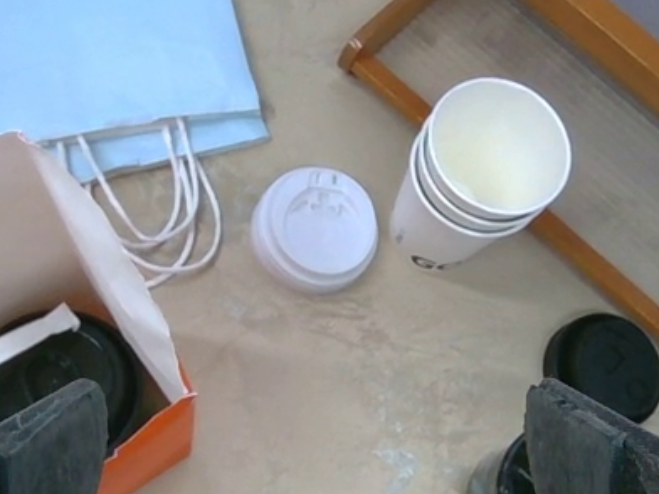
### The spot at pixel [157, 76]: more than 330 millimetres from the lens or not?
yes

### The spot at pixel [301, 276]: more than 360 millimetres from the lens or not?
yes

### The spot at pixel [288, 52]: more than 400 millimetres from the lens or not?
yes

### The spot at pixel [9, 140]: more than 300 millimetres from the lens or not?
no

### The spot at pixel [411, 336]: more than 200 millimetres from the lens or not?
yes

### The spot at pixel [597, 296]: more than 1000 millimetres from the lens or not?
no

